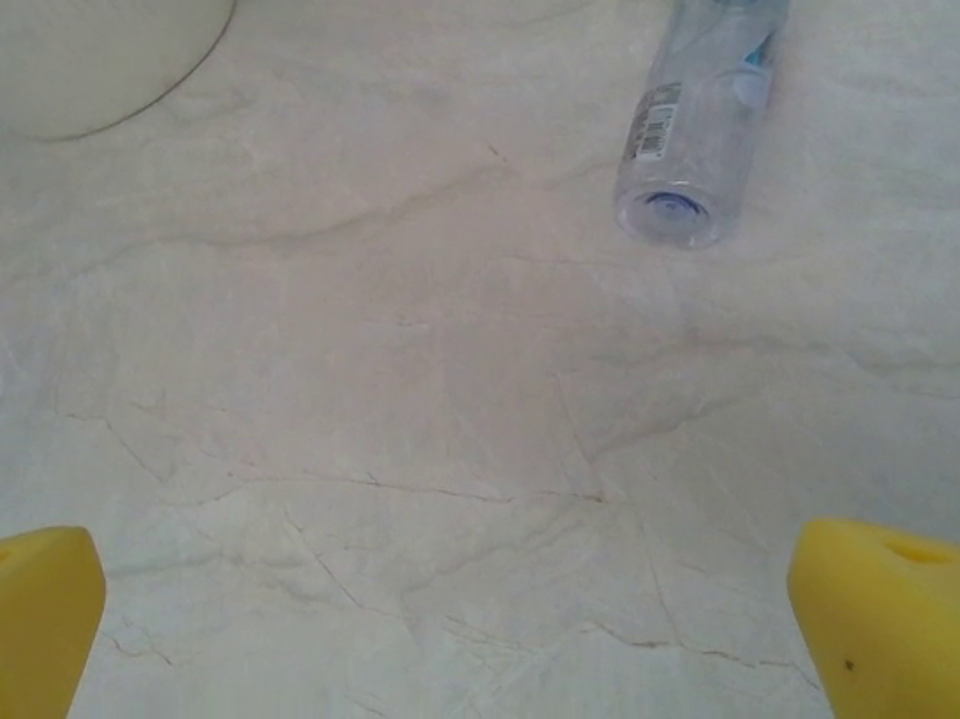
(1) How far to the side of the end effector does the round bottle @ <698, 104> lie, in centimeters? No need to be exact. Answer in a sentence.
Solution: The arm's lateral step to align the jaws with the round bottle @ <698, 104> is 11 cm right.
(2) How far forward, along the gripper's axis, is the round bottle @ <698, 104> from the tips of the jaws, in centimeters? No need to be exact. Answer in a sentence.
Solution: The remaining forward travel before the fingers are even with the round bottle @ <698, 104> is 24 cm.
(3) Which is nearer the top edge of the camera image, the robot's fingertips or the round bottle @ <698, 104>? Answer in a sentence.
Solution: The round bottle @ <698, 104> is nearer the top of the camera image than the robot's fingertips.
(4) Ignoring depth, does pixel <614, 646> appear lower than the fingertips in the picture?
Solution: Yes.
